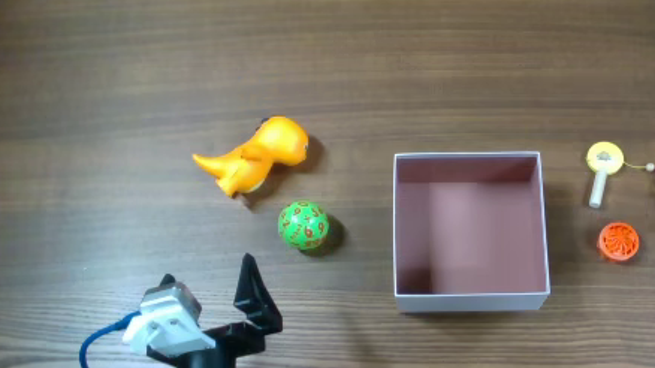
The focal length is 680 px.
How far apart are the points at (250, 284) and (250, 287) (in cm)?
0.5
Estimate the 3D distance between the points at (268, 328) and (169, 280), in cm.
13.1
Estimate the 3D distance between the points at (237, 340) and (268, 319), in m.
0.04
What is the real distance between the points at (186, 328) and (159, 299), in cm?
6.7
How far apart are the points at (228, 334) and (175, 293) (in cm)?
12.7
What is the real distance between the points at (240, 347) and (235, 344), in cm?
1.0
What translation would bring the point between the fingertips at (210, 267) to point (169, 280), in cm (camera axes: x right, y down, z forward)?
-4.6, 1.5, 0.3
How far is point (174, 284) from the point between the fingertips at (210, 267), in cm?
4.9
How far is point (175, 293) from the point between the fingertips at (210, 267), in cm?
5.2
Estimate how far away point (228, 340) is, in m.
0.69
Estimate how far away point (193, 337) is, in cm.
68.5
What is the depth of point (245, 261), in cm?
73.3
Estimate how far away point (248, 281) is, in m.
0.71
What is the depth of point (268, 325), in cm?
72.2
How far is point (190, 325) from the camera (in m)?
0.69
